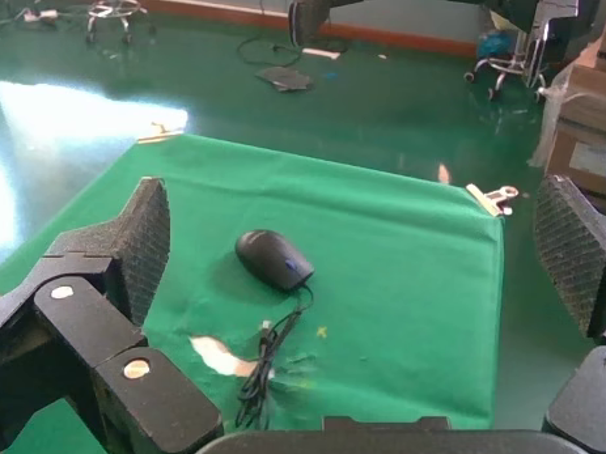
1. open gripper how much for the mouse at pixel [272, 259] in centimetres? Just the number.
6.0
2. how long the mouse at pixel [272, 259] in real life
Give it in centimetres. Just the number.
9.6
